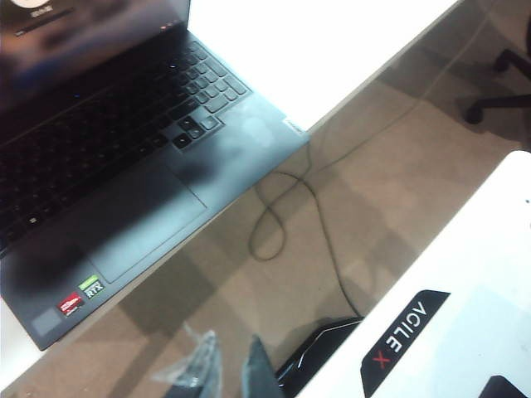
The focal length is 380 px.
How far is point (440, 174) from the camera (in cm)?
142.2
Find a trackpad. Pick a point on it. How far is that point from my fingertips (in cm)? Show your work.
Where the fingertips would meet: pixel (235, 350), depth ≈ 9.5 cm
Trackpad: pixel (144, 209), depth ≈ 39.5 cm
Ahead = object depth - fingertip depth = 39.5 - 9.5 = 30.0 cm
Right of the fingertips ≈ -12.5 cm
Down from the fingertips ≈ -2.8 cm
Distance = √(ahead² + right² + down²) = √(30.0² + (-12.5)² + (-2.8)²) = 32.6 cm
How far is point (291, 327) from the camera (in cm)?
110.1
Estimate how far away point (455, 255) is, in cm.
43.8
